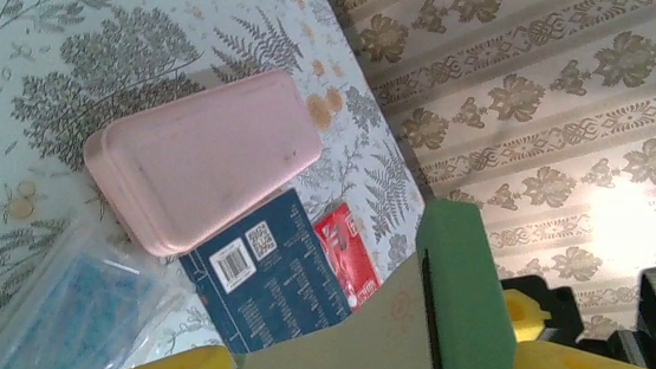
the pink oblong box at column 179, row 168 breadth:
8.8 cm
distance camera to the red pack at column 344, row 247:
46.9 cm
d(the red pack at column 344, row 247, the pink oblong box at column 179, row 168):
21.2 cm
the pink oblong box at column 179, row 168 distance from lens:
29.5 cm
